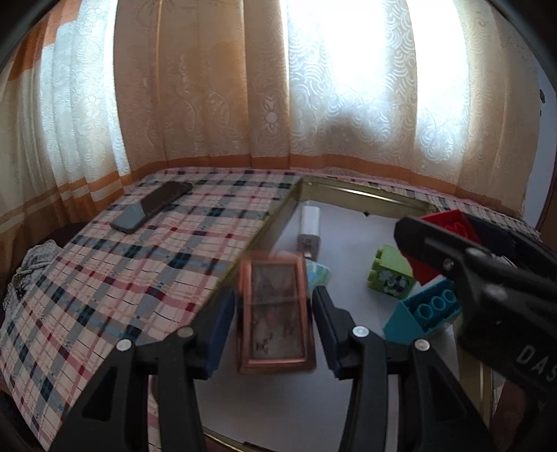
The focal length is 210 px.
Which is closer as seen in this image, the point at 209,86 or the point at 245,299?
the point at 245,299

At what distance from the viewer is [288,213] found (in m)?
0.250

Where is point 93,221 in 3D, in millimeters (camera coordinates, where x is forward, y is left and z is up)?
(300, 341, 31)

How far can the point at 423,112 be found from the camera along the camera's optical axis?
29.1cm

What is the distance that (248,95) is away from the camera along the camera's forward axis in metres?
0.345

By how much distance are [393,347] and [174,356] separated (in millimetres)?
84

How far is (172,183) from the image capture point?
15.30 inches

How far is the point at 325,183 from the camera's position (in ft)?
0.903

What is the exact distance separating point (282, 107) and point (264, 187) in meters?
0.164

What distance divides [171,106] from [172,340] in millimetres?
495

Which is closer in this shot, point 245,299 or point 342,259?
point 245,299

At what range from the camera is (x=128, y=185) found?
1.566 ft

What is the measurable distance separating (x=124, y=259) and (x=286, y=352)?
0.231m

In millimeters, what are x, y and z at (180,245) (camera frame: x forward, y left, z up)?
(242, 112, -9)

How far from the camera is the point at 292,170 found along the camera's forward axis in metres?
0.430

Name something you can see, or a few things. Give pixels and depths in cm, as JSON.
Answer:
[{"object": "gold tray", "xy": [362, 193], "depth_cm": 26.2}, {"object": "green brick", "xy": [390, 275], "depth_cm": 16.0}, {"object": "red brick", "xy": [449, 223], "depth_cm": 9.8}, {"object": "white charger", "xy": [310, 223], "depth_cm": 19.8}, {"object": "copper-framed flat box", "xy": [275, 313], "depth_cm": 10.9}, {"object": "dark phone", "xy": [153, 205], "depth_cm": 31.5}]

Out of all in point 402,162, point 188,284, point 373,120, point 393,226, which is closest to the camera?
point 188,284

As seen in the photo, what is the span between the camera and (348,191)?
0.267 metres
